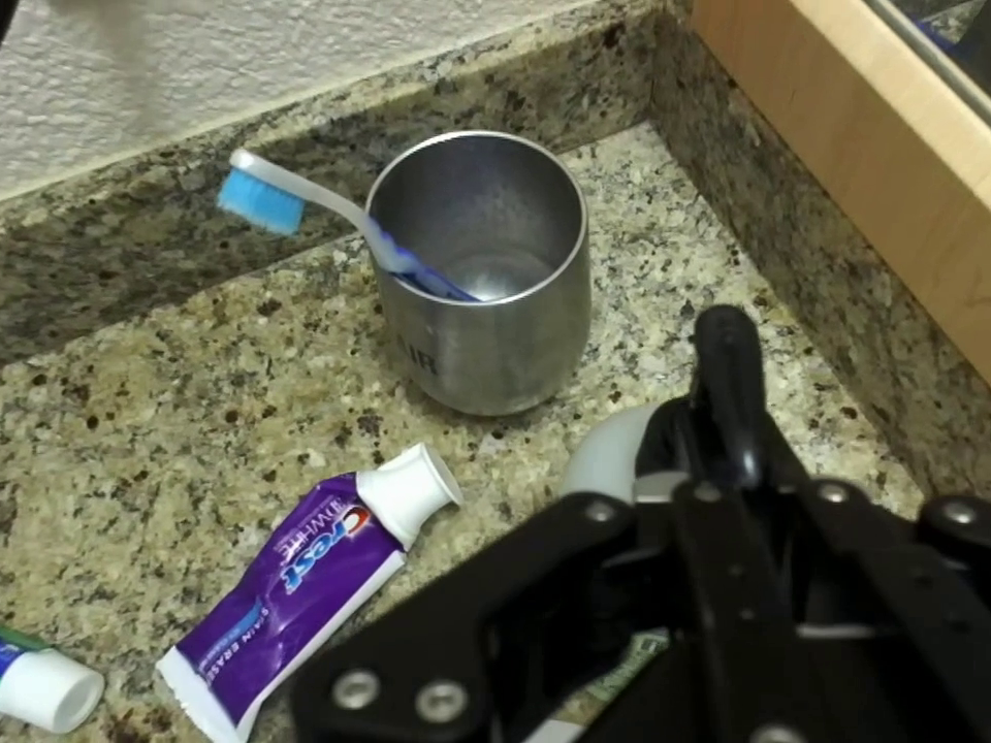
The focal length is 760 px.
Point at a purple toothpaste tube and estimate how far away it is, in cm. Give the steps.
Position in the image: (310, 588)
Opposite edges: (264, 545), (346, 619)
Size in the image = sqrt((346 - 264)^2 + (619 - 545)^2) = 110 px
Physical size ≈ 4.2 cm
Distance = focal length * physical size / size in the image = 760 * 4.2 / 110 = 29.0 cm
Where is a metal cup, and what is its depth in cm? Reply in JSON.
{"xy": [490, 330], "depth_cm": 26.4}
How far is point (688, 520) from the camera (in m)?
0.118
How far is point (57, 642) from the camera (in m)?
0.301
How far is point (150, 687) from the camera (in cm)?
29.4
